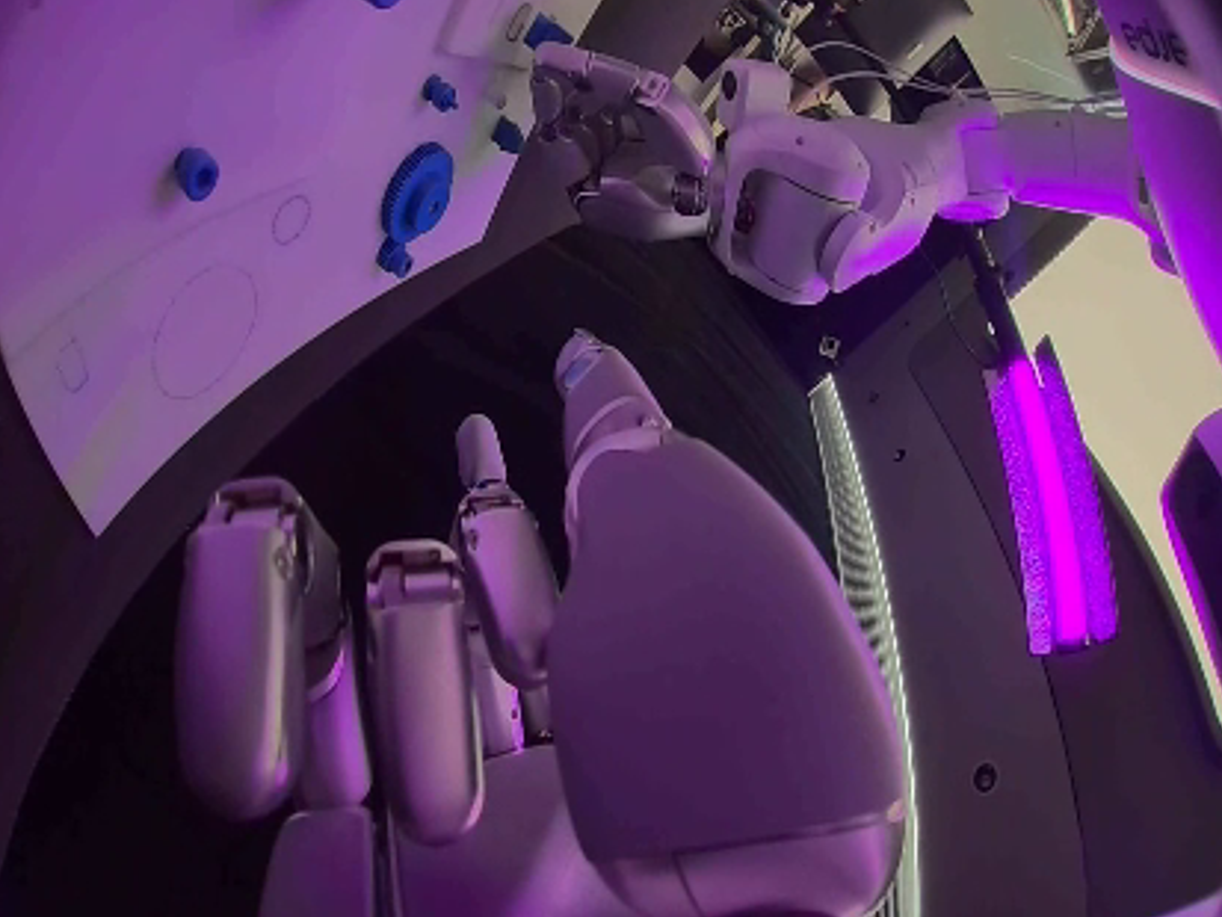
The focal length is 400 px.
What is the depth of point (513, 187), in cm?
37.4
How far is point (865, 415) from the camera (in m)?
1.99
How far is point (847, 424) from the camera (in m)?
2.10
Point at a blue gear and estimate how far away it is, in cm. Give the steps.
Location: (415, 199)
Edge pixels: (395, 241), (441, 148)
Apparent size = √((441 − 395)² + (241 − 148)²) = 104 px
Real size ≈ 5.8 cm
Depth = focal length × real size ÷ apparent size = 400 × 5.8 ÷ 104 = 22.3 cm
